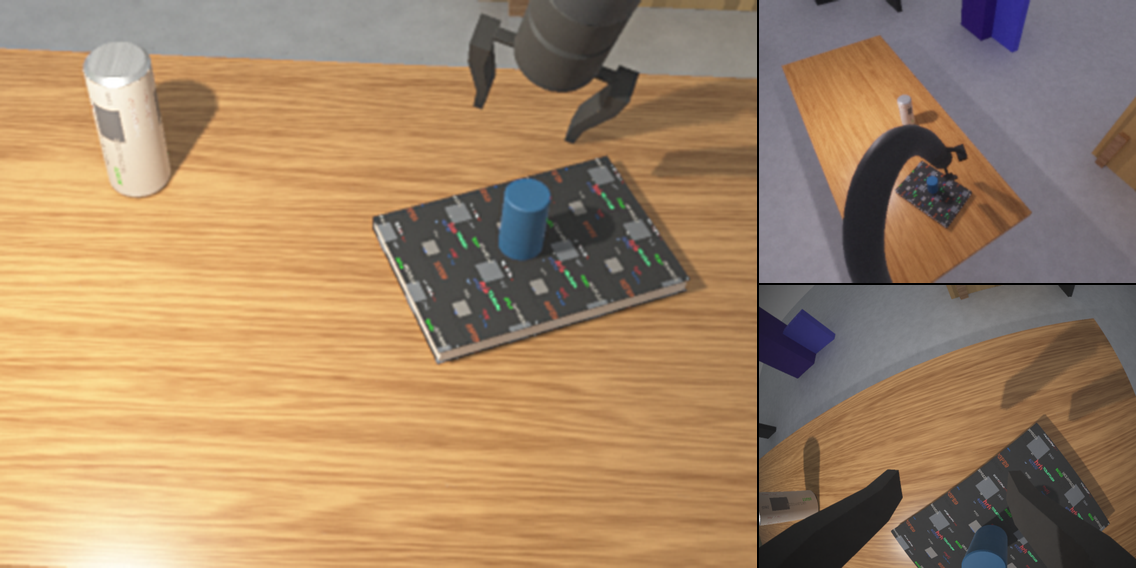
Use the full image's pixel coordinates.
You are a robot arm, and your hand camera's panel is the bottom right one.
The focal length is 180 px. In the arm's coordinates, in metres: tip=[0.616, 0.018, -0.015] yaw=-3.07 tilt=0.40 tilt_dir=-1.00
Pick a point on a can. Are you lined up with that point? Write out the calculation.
Can: at (783, 506)
Where the gripper would land: (973, 476)
Offset right in the picture ≈ -0.291 m
Offset up in the picture ≈ -0.077 m
Picture right, in the arm's axes = (cos(yaw), sin(yaw)) = (cos(-3.07), sin(-3.07)) = (-0.997, -0.072)
Picture up, in the arm's axes = (-sin(yaw), cos(yaw)) = (0.072, -0.997)
Move = offset right * picture right + offset up * picture up = -0.291 * (-0.997, -0.072) + (-0.077) * (0.072, -0.997) = (0.285, 0.098) m
New position = tip + move = (0.616, 0.018) + (0.285, 0.098) = (0.901, 0.116) m
Length of the move = sqrt(0.285^2 + 0.098^2) = 0.301 m
Lined up (within 0.02 m)? 0.301 >= 0.02, so no
